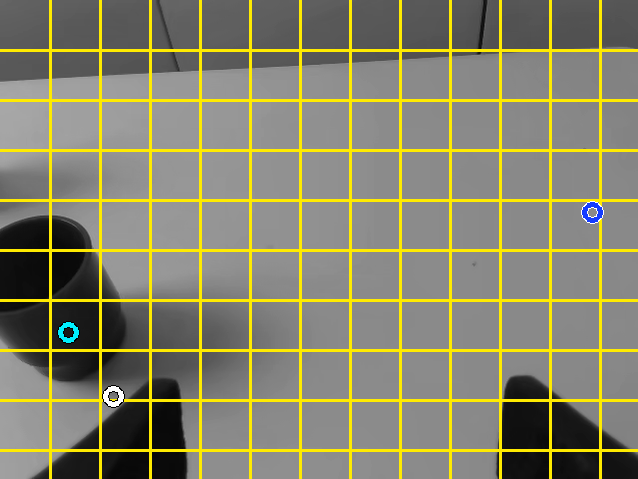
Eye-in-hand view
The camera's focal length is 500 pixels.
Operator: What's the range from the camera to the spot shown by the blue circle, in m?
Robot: 0.438 m.
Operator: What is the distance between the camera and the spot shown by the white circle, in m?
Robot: 0.363 m.
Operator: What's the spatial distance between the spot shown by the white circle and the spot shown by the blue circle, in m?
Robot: 0.416 m.
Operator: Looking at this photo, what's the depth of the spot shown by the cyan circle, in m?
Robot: 0.329 m.
